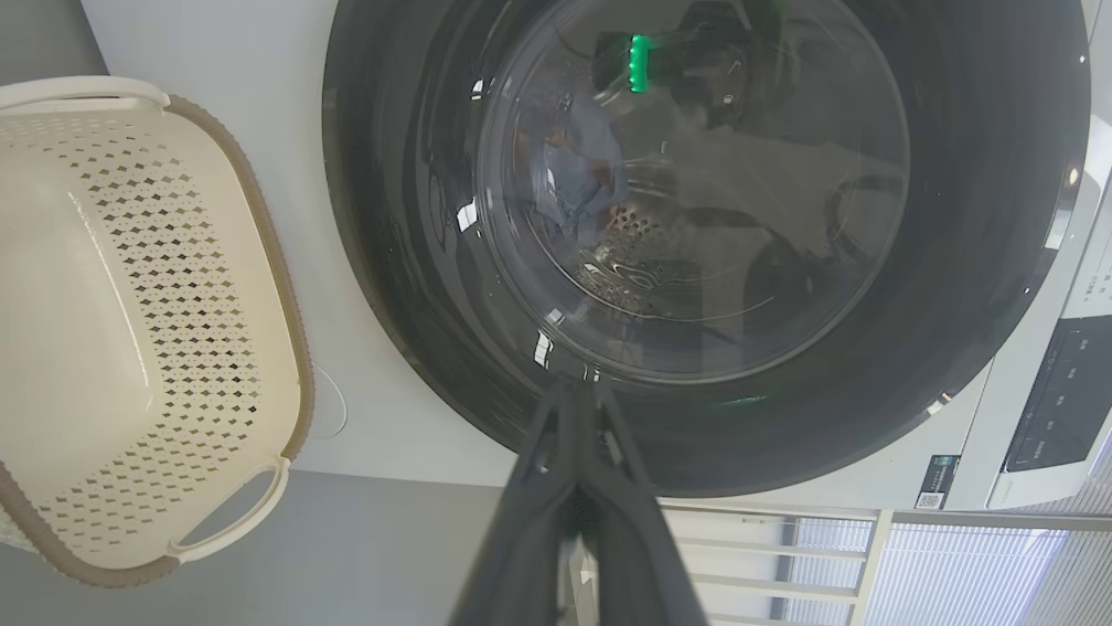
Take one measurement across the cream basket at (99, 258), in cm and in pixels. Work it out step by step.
Physical size: about 28.0 cm
Edge pixels: (99, 77), (99, 584)
Apparent size = 584 - 77 = 507 px
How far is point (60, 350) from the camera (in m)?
0.376
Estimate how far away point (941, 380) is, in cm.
34.4
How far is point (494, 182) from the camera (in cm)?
36.9
